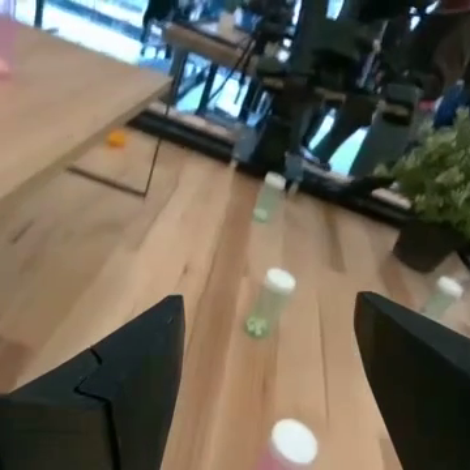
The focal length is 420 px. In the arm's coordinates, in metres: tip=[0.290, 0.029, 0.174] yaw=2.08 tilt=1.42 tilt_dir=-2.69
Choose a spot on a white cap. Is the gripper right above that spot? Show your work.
White cap: pixel (294, 443)
Going straight down, the gripper lands: below the picture
Gap right in the picture ≈ 0.071 m
Gap up in the picture ≈ 0.061 m
Picture right, in the arm's axes = (cos(yaw), sin(yaw)) = (cos(2.08), sin(2.08)) = (-0.487, 0.873)
Picture up, in the arm's axes = (-sin(yaw), cos(yaw)) = (-0.873, -0.487)
Move = gap right × picture right + gap up × picture up = 0.071 × (-0.487, 0.873) + 0.061 × (-0.873, -0.487) = (-0.088, 0.032) m
New position = tip + move = (0.290, 0.029) + (-0.088, 0.032) = (0.202, 0.061) m
Distance to move = √((-0.088)² + 0.032²) = 0.094 m
Lined up (within 0.02 m)? 0.094 ≥ 0.02, so no
